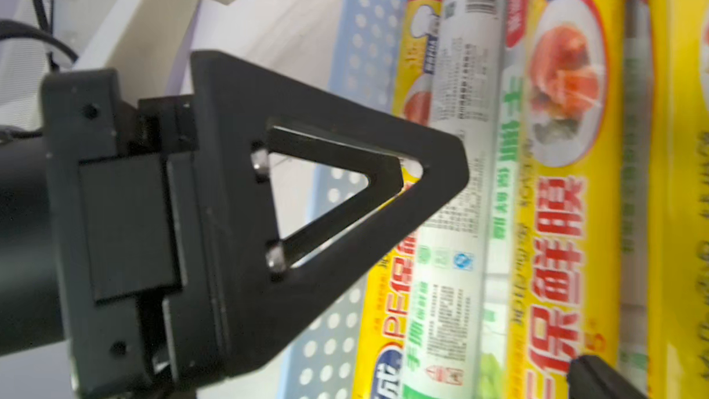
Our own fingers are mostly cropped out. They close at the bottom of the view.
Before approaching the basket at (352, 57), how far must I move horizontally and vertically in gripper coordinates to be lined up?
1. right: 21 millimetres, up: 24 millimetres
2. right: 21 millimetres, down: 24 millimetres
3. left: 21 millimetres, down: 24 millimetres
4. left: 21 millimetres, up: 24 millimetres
4
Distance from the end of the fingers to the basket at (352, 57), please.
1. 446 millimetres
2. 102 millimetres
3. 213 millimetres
3
